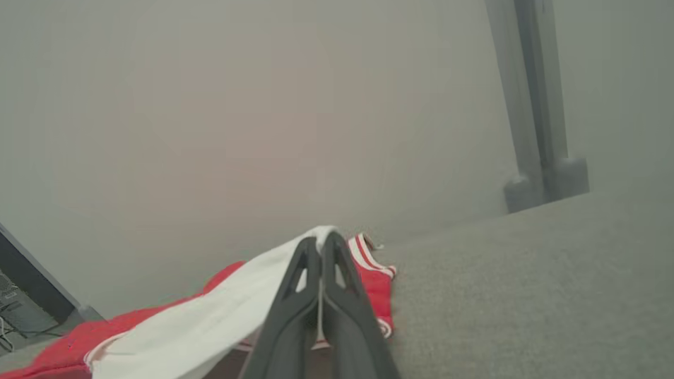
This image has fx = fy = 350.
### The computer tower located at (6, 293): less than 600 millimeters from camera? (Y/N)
N.

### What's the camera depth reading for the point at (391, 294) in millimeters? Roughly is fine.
249 millimeters.

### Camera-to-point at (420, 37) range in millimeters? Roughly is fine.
440 millimeters.

